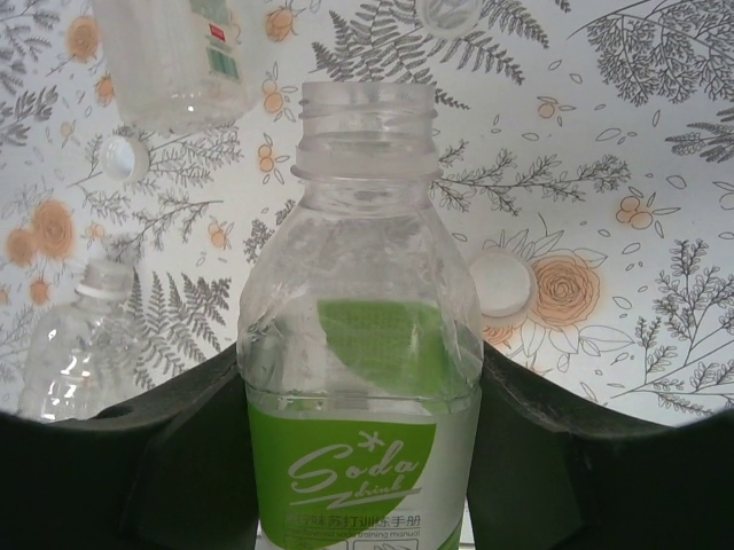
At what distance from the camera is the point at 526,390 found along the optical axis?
8.8cm

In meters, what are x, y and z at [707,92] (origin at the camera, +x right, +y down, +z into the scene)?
(0.155, -0.083, 0.204)

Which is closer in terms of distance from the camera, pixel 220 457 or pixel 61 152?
pixel 220 457

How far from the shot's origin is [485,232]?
24.5 centimetres

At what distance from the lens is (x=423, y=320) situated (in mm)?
101

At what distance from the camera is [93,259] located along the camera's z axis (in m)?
0.34

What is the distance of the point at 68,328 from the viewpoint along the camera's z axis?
14.11 inches

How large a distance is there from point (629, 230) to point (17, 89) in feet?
1.40

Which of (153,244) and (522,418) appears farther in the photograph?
(153,244)

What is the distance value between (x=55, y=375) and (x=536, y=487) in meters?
0.42

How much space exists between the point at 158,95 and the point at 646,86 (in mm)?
241

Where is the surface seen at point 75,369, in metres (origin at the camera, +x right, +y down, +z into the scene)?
(-0.240, 0.079, 0.364)

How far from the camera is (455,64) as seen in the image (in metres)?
0.24

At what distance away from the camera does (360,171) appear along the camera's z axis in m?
0.11

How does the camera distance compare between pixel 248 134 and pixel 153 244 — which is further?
pixel 153 244

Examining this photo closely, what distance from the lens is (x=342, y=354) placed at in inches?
3.79

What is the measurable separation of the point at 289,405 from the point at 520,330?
18.2cm

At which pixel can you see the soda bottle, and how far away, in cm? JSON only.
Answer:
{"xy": [358, 229], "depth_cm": 10.9}
